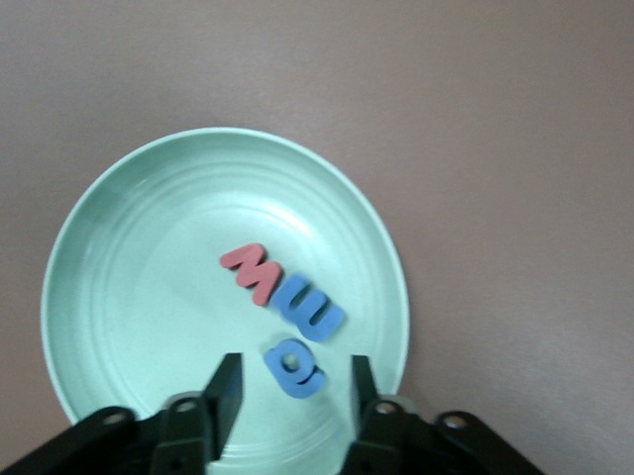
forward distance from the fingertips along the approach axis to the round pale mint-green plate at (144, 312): 6.3 centimetres
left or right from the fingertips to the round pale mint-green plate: left
